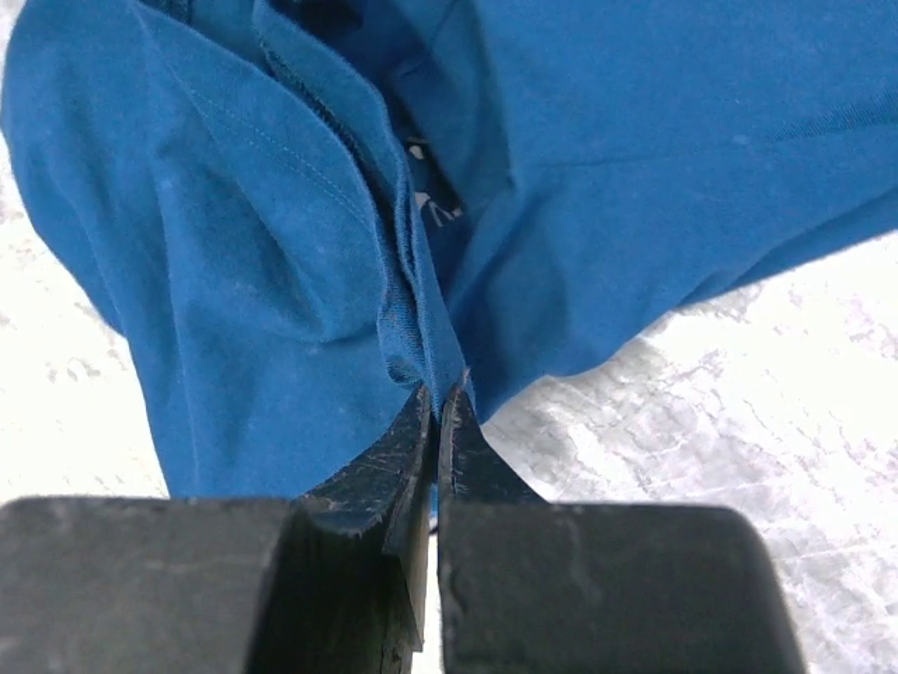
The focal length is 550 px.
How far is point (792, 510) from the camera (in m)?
0.200
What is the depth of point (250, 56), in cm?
18.9
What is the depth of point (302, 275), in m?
0.194
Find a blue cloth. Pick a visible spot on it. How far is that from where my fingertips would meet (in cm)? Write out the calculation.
Where the fingertips would meet: pixel (440, 402), depth ≈ 14.9 cm
Blue cloth: pixel (640, 157), depth ≈ 17.6 cm
Forward = object depth - fingertip depth = 17.6 - 14.9 = 2.7 cm
Right of the fingertips ≈ 6.3 cm
Down from the fingertips ≈ -7.5 cm
Distance = √(forward² + right² + down²) = √(2.7² + 6.3² + (-7.5)²) = 10.2 cm
